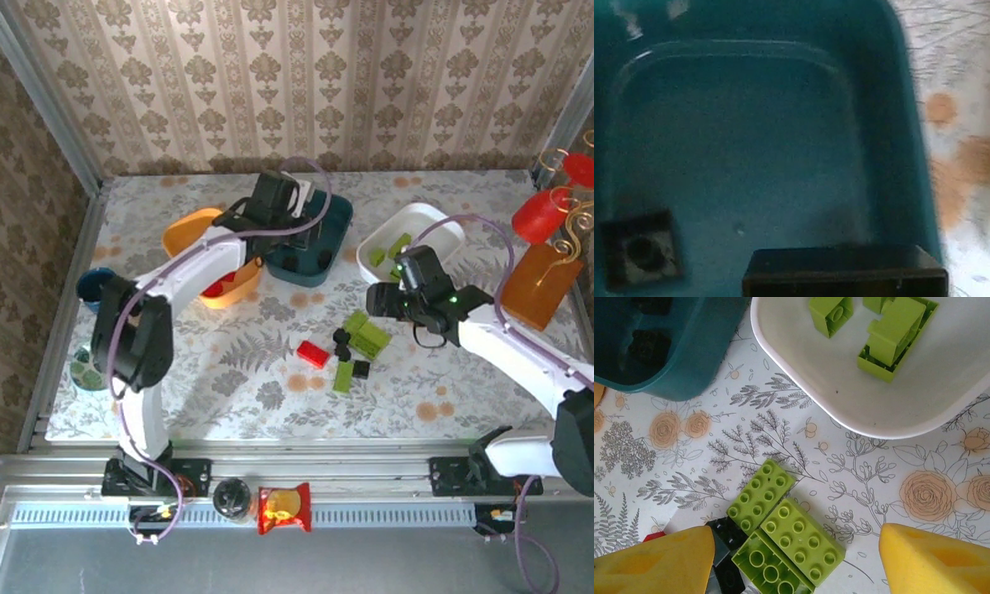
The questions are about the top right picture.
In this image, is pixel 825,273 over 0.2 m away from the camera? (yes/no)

no

